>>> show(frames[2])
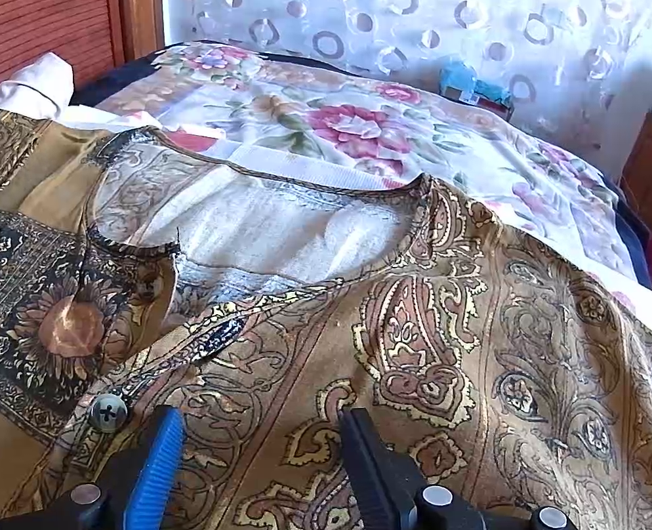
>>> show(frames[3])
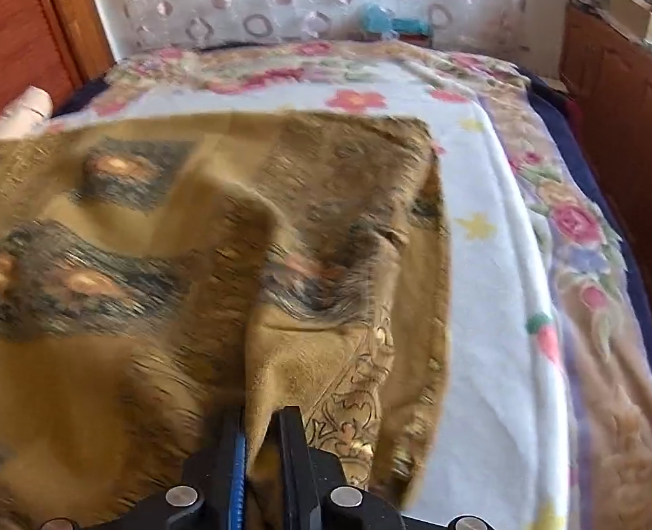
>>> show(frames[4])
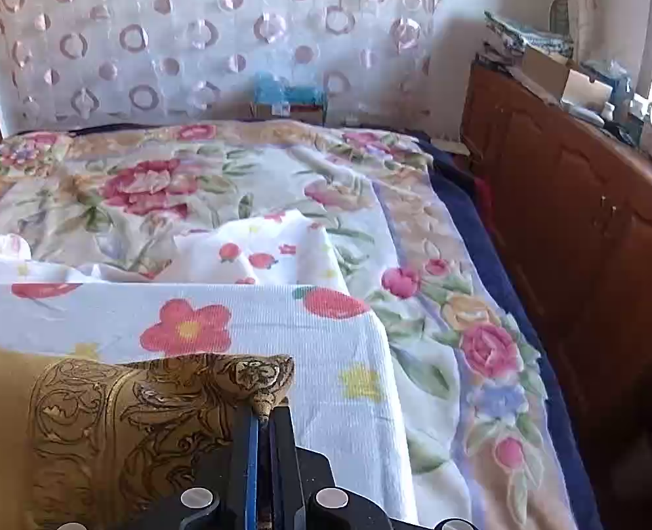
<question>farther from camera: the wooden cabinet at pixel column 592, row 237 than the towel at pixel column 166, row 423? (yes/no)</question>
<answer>Yes</answer>
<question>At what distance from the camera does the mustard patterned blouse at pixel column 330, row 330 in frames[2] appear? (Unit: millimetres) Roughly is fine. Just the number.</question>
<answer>154</answer>
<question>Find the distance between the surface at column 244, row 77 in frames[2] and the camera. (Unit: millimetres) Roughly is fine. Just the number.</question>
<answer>1042</answer>
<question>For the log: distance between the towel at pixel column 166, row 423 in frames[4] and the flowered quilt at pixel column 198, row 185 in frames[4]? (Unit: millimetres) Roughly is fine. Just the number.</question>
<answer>849</answer>
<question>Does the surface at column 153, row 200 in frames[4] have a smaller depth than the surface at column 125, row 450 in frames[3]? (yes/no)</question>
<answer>No</answer>
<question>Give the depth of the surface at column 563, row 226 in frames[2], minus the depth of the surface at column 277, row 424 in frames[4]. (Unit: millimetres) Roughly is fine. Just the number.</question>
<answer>673</answer>
